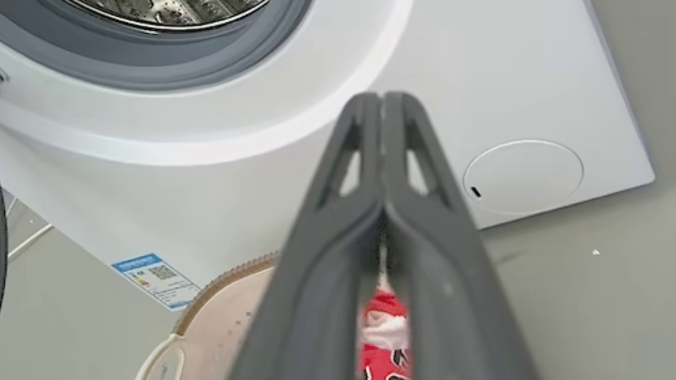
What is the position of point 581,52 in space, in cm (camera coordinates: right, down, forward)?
(19.7, -11.1, 50.6)

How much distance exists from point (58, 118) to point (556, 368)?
1.732 feet

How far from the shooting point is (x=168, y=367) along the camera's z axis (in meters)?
0.647

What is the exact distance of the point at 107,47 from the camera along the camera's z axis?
24.07 inches

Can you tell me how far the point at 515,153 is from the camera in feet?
1.974

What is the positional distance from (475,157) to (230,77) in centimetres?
24.0

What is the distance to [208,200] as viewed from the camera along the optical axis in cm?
69.4

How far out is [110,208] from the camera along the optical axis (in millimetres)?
723

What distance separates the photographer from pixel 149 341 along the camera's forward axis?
3.043 ft

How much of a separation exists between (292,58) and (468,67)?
153mm

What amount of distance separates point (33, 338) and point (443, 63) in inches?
34.08

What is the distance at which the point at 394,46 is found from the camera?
0.517 meters

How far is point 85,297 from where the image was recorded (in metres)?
1.085

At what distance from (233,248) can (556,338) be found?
356 mm

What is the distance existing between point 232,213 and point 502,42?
13.76 inches

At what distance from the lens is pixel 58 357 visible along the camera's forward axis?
1024 mm

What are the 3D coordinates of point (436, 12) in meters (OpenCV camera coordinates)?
(0.076, -0.138, 0.486)

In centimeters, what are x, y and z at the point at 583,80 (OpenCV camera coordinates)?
(20.7, -9.2, 52.8)
